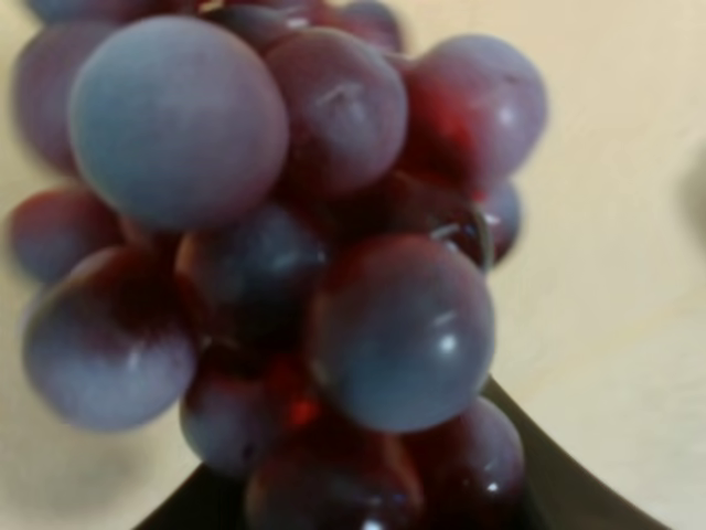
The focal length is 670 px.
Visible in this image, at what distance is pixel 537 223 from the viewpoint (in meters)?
0.236

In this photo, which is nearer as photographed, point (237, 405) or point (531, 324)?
point (237, 405)

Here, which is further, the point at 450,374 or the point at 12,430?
the point at 12,430

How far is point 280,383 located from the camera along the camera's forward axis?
83 millimetres

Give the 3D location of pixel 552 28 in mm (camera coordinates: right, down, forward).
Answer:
(67, -82, 233)

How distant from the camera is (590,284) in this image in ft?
0.789

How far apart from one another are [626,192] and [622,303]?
39 millimetres

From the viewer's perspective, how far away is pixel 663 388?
24.7cm

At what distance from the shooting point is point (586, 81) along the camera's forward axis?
0.775 feet

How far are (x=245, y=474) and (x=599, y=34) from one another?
209 mm

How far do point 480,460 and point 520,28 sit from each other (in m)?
0.186

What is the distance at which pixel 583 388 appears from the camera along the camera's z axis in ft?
0.795

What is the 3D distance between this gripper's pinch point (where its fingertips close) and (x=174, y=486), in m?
0.127

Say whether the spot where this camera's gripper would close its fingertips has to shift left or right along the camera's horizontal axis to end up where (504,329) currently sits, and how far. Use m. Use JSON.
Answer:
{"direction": "right", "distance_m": 0.048}

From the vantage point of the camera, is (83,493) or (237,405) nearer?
(237,405)

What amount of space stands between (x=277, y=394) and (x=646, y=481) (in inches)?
8.34

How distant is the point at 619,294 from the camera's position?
24.2 cm

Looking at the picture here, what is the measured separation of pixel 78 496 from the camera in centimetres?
21.7

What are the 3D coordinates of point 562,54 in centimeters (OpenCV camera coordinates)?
(7.1, -7.3, 23.4)

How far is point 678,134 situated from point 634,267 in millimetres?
50

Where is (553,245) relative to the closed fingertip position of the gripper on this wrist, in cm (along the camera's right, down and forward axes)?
(6.5, -3.5, 11.7)

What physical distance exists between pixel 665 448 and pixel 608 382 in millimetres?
34

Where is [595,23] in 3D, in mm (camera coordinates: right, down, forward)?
(83, -84, 235)

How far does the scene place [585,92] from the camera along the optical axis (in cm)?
23.6

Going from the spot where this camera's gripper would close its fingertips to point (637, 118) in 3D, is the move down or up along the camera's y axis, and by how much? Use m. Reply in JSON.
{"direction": "up", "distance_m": 0.080}
